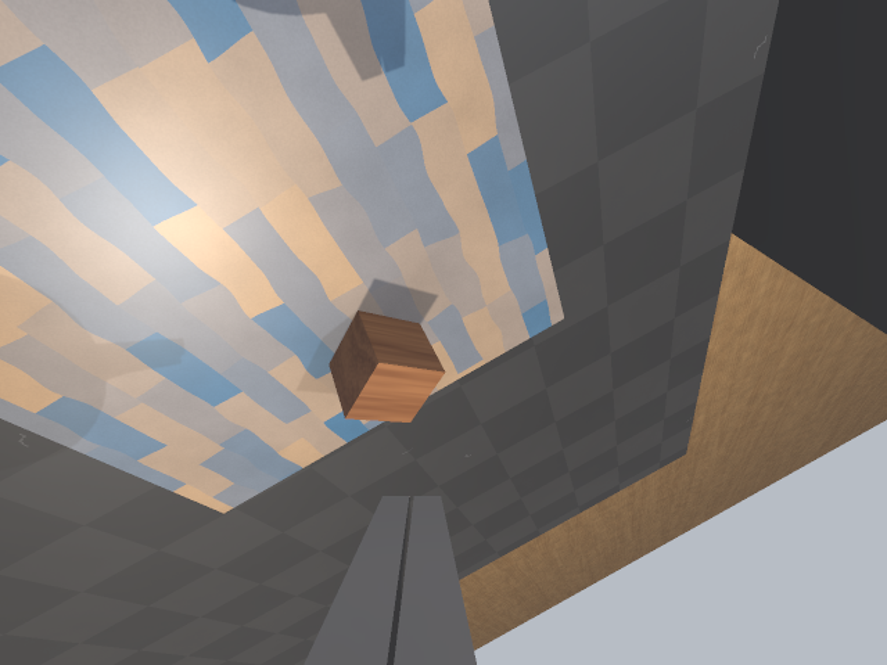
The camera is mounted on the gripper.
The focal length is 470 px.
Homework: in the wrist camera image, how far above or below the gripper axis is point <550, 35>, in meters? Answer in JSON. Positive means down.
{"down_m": -0.108}
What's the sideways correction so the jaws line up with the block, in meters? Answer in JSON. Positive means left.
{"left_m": 0.019}
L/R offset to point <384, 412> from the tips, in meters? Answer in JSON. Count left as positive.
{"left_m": 0.022}
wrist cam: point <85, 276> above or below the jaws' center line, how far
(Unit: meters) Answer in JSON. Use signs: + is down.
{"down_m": -0.031}
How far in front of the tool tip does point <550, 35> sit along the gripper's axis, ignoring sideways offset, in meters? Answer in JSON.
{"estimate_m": 0.118}
